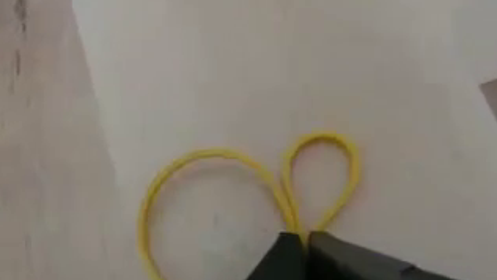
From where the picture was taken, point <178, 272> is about 3.6in away.
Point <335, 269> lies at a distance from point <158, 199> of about 1.4in.
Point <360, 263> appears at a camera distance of 3.1in.
